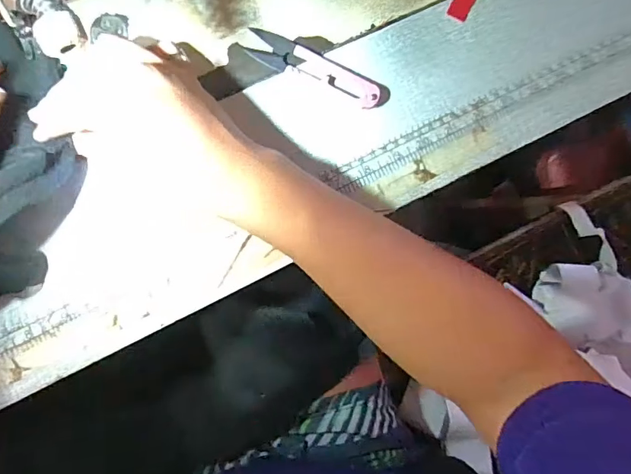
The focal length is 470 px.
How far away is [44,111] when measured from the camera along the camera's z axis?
10.64 inches

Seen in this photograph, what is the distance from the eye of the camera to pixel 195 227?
0.316 metres

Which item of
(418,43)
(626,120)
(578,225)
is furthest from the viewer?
(626,120)

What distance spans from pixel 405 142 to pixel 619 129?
2.170 feet

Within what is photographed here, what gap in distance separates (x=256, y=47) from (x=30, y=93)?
157 millimetres

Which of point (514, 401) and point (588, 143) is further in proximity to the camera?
point (588, 143)

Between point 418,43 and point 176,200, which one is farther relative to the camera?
point 418,43

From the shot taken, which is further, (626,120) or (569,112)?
(626,120)

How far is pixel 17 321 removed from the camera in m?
0.298

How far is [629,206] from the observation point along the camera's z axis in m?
0.672

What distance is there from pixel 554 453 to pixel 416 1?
30.4cm

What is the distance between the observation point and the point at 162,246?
1.026 feet

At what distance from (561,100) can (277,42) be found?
225 millimetres

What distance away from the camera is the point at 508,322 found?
304mm

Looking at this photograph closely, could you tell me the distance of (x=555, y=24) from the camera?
1.204 ft

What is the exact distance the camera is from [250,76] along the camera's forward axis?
32.5 cm

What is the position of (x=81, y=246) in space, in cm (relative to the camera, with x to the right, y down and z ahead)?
(-15.9, 0.6, 30.4)

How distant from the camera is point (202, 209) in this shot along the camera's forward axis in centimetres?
31.4

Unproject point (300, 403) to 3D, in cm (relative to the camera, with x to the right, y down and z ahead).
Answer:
(-1.6, 14.9, 44.3)

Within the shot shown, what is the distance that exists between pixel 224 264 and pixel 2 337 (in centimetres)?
15.2

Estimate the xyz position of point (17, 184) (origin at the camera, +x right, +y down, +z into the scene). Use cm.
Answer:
(-16.9, -3.0, 24.9)

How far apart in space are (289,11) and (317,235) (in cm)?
16.9

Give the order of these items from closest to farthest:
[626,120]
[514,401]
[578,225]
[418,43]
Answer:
[514,401] → [418,43] → [578,225] → [626,120]
